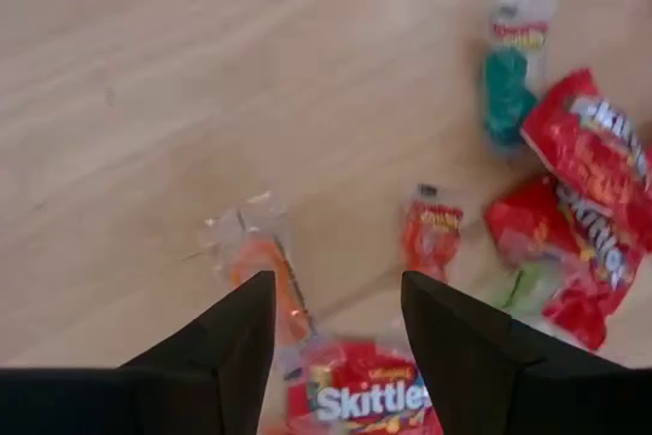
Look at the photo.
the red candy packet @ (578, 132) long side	6.3cm
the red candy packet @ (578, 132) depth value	17.0cm
